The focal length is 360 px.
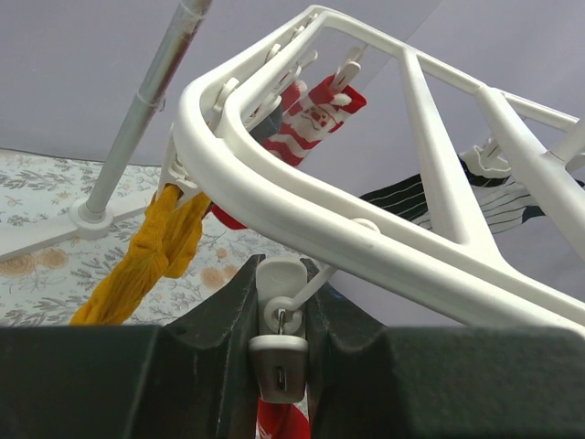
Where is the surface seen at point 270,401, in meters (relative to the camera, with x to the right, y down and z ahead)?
(-0.005, 0.053, 0.106)

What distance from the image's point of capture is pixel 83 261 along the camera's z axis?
48.2 centimetres

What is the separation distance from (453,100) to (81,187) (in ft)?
2.004

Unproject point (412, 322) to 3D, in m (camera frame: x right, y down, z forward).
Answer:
(0.222, 0.173, 0.623)

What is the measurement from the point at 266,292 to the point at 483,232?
0.069 metres

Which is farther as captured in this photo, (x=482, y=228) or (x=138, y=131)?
(x=138, y=131)

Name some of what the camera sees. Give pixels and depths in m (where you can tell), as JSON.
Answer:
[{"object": "mustard sock", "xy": [155, 247]}, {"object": "white clip", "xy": [283, 285], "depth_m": 0.114}, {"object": "hanger", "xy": [302, 210]}]

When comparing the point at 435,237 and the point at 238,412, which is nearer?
the point at 238,412

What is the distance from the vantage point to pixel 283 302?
0.357ft

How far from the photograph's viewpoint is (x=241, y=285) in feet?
0.352

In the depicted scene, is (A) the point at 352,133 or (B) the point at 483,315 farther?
(A) the point at 352,133

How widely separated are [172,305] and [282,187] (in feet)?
1.548

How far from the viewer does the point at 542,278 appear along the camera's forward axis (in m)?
0.486

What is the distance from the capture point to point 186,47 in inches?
12.26

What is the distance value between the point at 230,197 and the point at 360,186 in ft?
2.192

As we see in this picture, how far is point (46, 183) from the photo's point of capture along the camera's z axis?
51.6cm

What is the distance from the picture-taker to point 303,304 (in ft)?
0.341

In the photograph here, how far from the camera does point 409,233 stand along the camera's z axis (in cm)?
9.0
